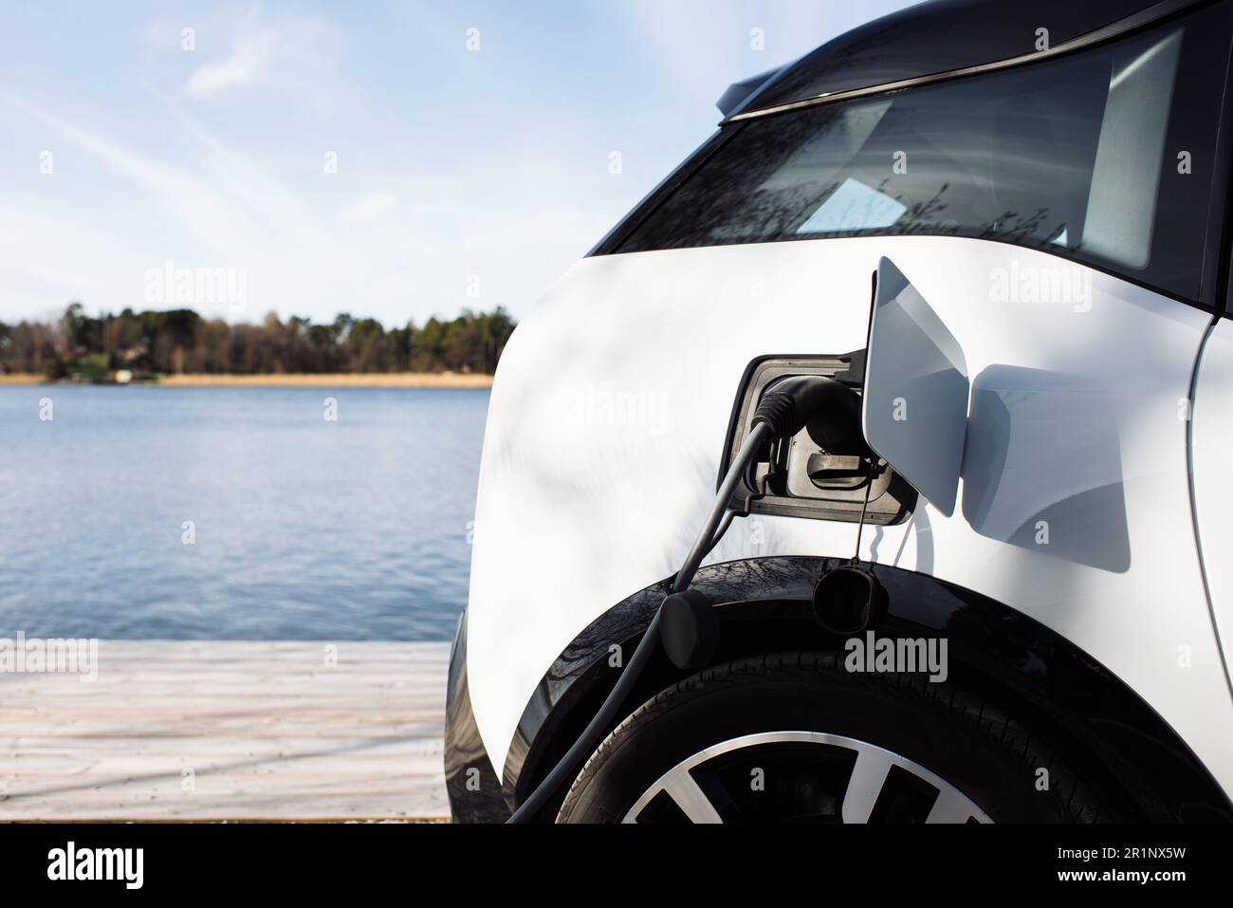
Give me the direct distance from the alloy wheel rim near (839, 750) to the charging port near (812, 461).
[A] 0.2 meters [B] 0.3 meters
[B] 0.3 meters
the depth at the alloy wheel rim?
[A] 0.7 meters [B] 1.6 meters [C] 1.1 meters [D] 0.5 meters
[B] 1.6 meters
In terms of distance to the camera, which is greater: pixel (1190, 671) or pixel (579, 602)?
[A] pixel (579, 602) [B] pixel (1190, 671)
[A] pixel (579, 602)
I want to know how far the car wheel near (824, 752) is from pixel (579, 602).
[A] 0.2 meters [B] 1.6 meters [C] 0.4 meters [D] 0.7 meters
[C] 0.4 meters
Quick check: how far is pixel (757, 717) from pixel (1204, 2)?
[A] 0.9 meters [B] 0.4 meters
[A] 0.9 meters
What depth would a depth sensor at the camera report for the charging port?
[A] 1.6 meters [B] 3.1 meters [C] 5.9 meters
[A] 1.6 meters
